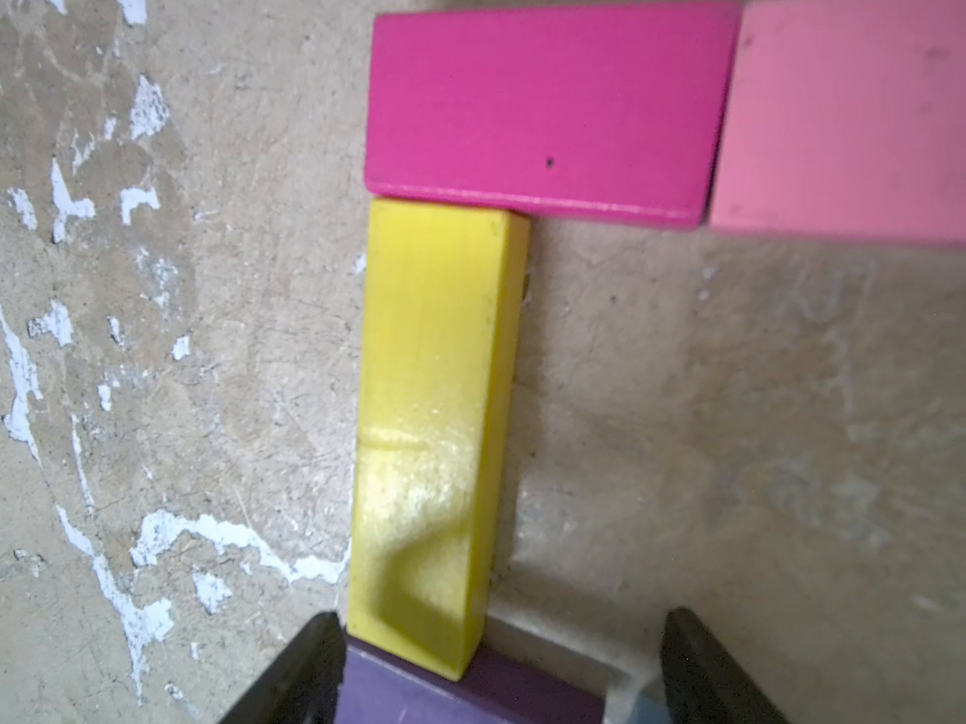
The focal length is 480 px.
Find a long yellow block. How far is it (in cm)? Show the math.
Location: (446, 254)
Endpoints: (407, 659), (451, 206)
Apparent span = √((451 − 407)² + (659 − 206)²) = 455 px
Real span ≈ 8.8 cm
Depth = focal length × real span / apparent span = 480 × 8.8 / 455 = 9.3 cm
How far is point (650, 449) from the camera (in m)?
0.09
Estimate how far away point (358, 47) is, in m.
0.10
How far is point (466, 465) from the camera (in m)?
0.09
